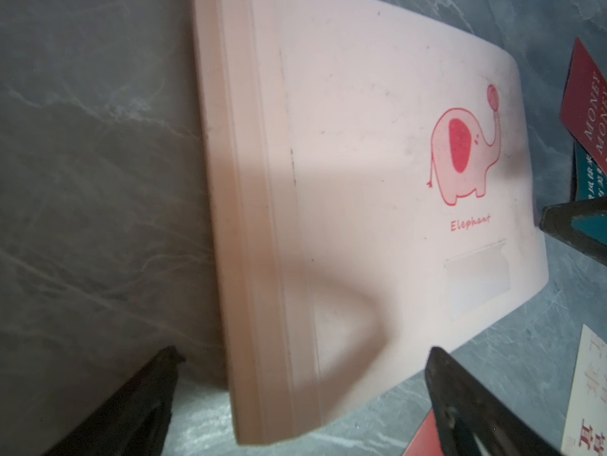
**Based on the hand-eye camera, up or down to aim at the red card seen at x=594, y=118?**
up

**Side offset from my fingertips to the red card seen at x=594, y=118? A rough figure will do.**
28cm right

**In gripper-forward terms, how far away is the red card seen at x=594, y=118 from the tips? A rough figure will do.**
about 21cm

